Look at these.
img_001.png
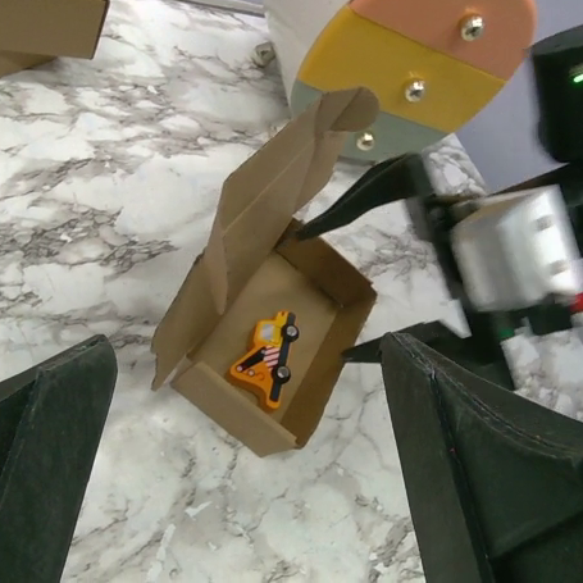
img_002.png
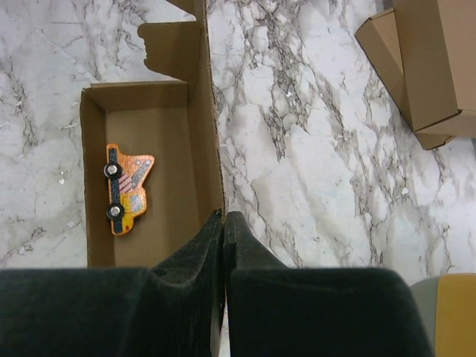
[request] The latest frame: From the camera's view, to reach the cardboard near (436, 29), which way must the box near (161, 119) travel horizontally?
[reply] right
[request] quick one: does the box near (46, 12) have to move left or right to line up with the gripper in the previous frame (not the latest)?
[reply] right
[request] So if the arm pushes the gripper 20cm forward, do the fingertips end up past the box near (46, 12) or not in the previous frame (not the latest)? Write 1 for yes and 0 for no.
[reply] 0
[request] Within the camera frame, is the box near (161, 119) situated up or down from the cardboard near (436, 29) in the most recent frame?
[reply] down
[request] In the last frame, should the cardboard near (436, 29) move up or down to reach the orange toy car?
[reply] down
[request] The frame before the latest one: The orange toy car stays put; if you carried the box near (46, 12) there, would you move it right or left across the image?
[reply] right
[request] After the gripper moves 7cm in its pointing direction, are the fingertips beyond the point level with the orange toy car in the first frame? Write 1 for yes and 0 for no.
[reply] 0
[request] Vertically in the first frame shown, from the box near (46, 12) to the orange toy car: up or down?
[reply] down
